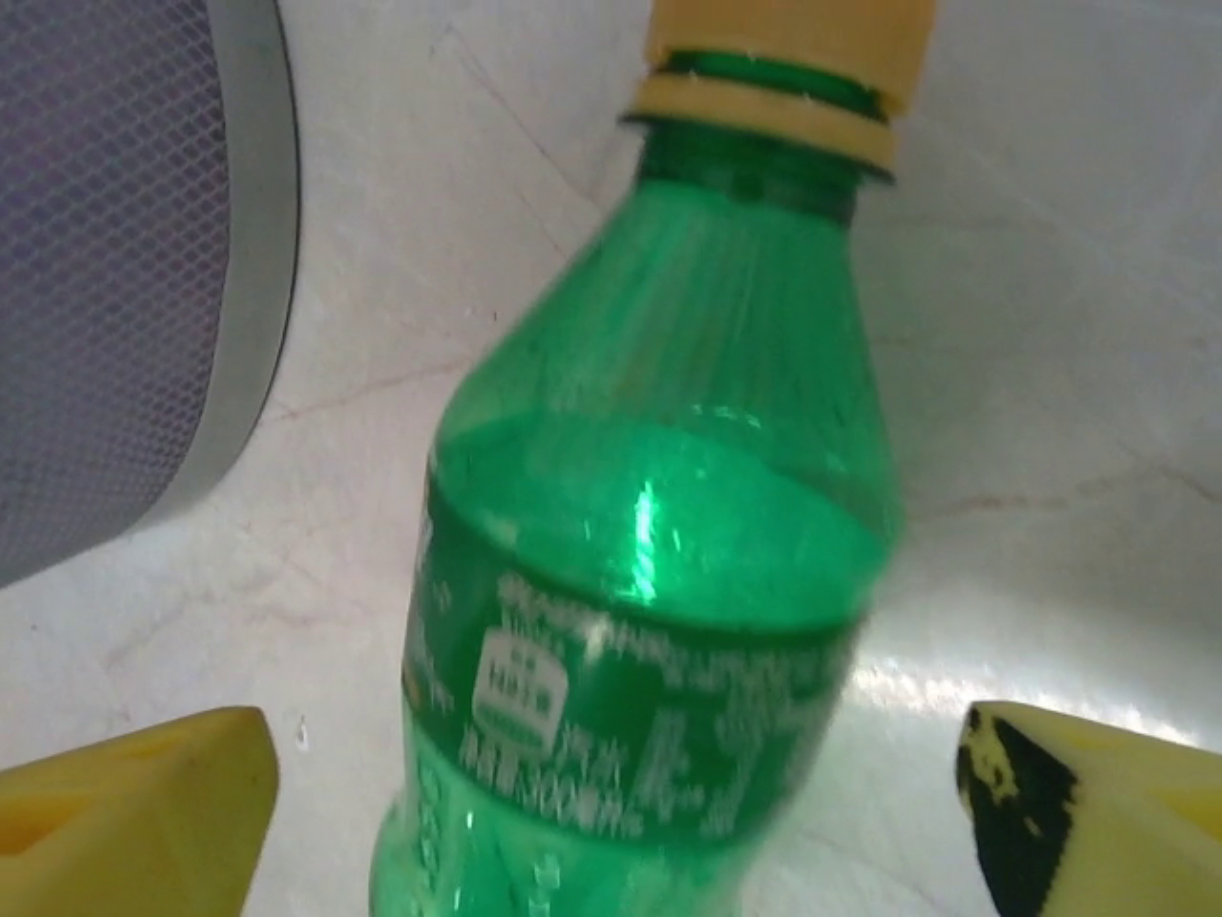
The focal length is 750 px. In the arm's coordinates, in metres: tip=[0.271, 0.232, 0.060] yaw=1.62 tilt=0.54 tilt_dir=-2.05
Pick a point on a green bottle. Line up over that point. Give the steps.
Green bottle: pixel (650, 631)
Where the gripper would land: (614, 744)
Error right in the picture ~ 0.010 m
Error up in the picture ~ 0.021 m
Picture right, in the arm's axes = (cos(yaw), sin(yaw)) = (cos(1.62), sin(1.62)) = (-0.049, 0.999)
Picture up, in the arm's axes = (-sin(yaw), cos(yaw)) = (-0.999, -0.049)
Move = error right * picture right + error up * picture up = 0.010 * (-0.049, 0.999) + 0.021 * (-0.999, -0.049) = (-0.021, 0.009) m
Goal = tip + move = (0.271, 0.232) + (-0.021, 0.009) = (0.250, 0.241) m
Distance to move = sqrt((-0.021)**2 + 0.009**2) = 0.023 m
Already lined up (within 0.02 m)? 0.023 >= 0.02, so no
